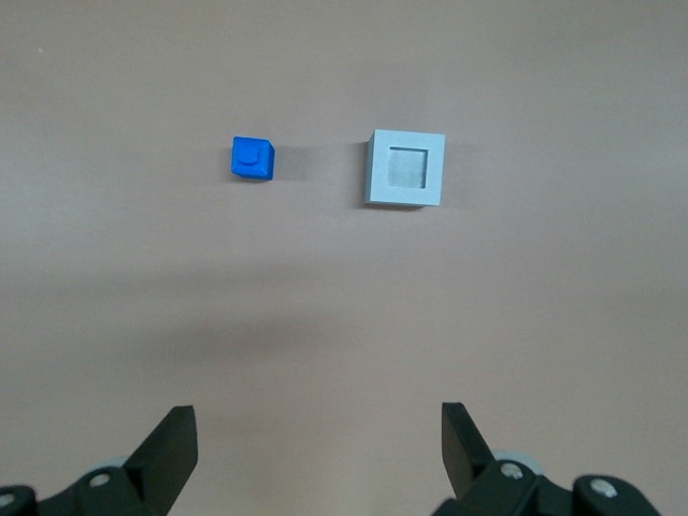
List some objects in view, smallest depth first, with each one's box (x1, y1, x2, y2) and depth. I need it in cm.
1. blue cube: [231, 137, 275, 181], 51.3 cm
2. light blue square block: [366, 129, 446, 206], 53.3 cm

